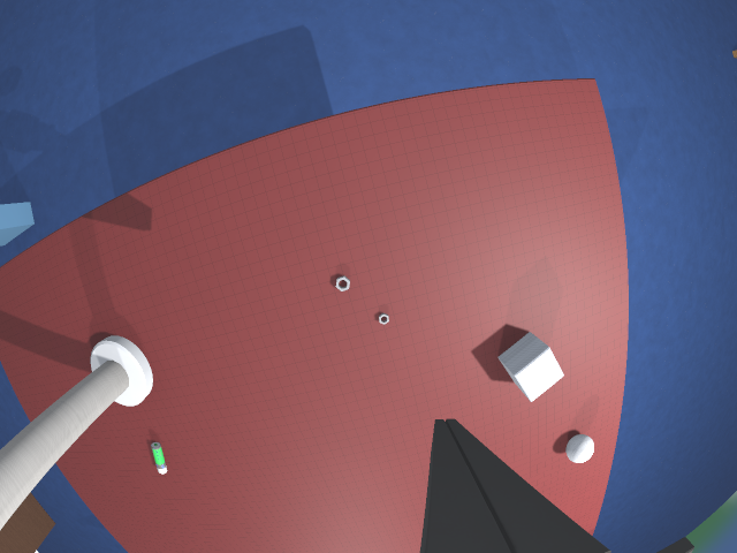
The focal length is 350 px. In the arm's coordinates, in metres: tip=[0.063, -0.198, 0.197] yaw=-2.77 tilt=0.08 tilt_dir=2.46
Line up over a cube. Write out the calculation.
Cube: pixel (531, 365)
Where the gripper would land: (387, 295)
Gap right in the picture ≈ 0.147 m
Gap up in the picture ≈ -0.063 m
Picture right, in the arm's axes = (cos(yaw), sin(yaw)) = (cos(-2.77), sin(-2.77)) = (-0.932, -0.363)
Picture up, in the arm's axes = (-sin(yaw), cos(yaw)) = (0.363, -0.932)
Move = gap right × picture right + gap up × picture up = 0.147 × (-0.932, -0.363) + (-0.063) × (0.363, -0.932) = (-0.160, 0.005) m
Goal = tip + move = (0.063, -0.198) + (-0.160, 0.005) = (-0.097, -0.193) m
Length of the move = √((-0.160)² + 0.005²) = 0.160 m
Lined up to begin with (within 0.02 m)? 0.160 ≥ 0.02, so no
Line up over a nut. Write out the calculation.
Nut: pixel (340, 287)
Where the gripper would land: (387, 295)
Gap right in the picture ≈ -0.047 m
Gap up in the picture ≈ 0.009 m
Picture right, in the arm's axes = (cos(yaw), sin(yaw)) = (cos(-2.77), sin(-2.77)) = (-0.932, -0.363)
Picture up, in the arm's axes = (-sin(yaw), cos(yaw)) = (0.363, -0.932)
Move = gap right × picture right + gap up × picture up = -0.047 × (-0.932, -0.363) + 0.009 × (0.363, -0.932) = (0.047, 0.009) m
Goal = tip + move = (0.063, -0.198) + (0.047, 0.009) = (0.110, -0.189) m
Length of the move = √(0.047² + 0.009²) = 0.048 m
Lined up to begin with (within 0.02 m)? 0.048 ≥ 0.02, so no
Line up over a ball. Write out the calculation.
Ball: pixel (579, 448)
Where the gripper would land: (387, 295)
Gap right in the picture ≈ 0.272 m
Gap up in the picture ≈ -0.212 m
Picture right, in the arm's axes = (cos(yaw), sin(yaw)) = (cos(-2.77), sin(-2.77)) = (-0.932, -0.363)
Picture up, in the arm's axes = (-sin(yaw), cos(yaw)) = (0.363, -0.932)
Move = gap right × picture right + gap up × picture up = 0.272 × (-0.932, -0.363) + (-0.212) × (0.363, -0.932) = (-0.330, 0.099) m
Goal = tip + move = (0.063, -0.198) + (-0.330, 0.099) = (-0.267, -0.099) m
Length of the move = √((-0.330)² + 0.099²) = 0.345 m
Lined up to begin with (within 0.02 m)? 0.345 ≥ 0.02, so no
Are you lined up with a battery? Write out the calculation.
Battery: pixel (159, 457)
Where the gripper would land: (387, 295)
Gap right in the picture ≈ -0.299 m
Gap up in the picture ≈ -0.232 m
Picture right, in the arm's axes = (cos(yaw), sin(yaw)) = (cos(-2.77), sin(-2.77)) = (-0.932, -0.363)
Picture up, in the arm's axes = (-sin(yaw), cos(yaw)) = (0.363, -0.932)
Move = gap right × picture right + gap up × picture up = -0.299 × (-0.932, -0.363) + (-0.232) × (0.363, -0.932) = (0.194, 0.325) m
Goal = tip + move = (0.063, -0.198) + (0.194, 0.325) = (0.257, 0.127) m
Length of the move = √(0.194² + 0.325²) = 0.378 m
Lined up (within 0.02 m)? 0.378 ≥ 0.02, so no
